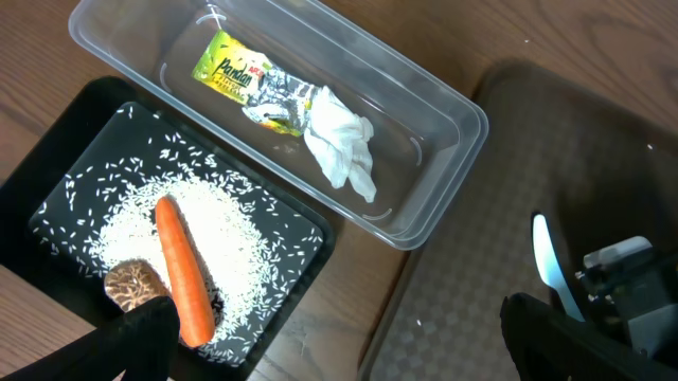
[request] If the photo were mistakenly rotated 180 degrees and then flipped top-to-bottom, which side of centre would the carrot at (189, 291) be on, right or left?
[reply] Right
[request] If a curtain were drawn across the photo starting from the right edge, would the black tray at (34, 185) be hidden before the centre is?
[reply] No
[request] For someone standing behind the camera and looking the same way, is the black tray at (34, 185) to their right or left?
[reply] Left
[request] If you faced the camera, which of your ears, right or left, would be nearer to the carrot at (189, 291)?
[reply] Right
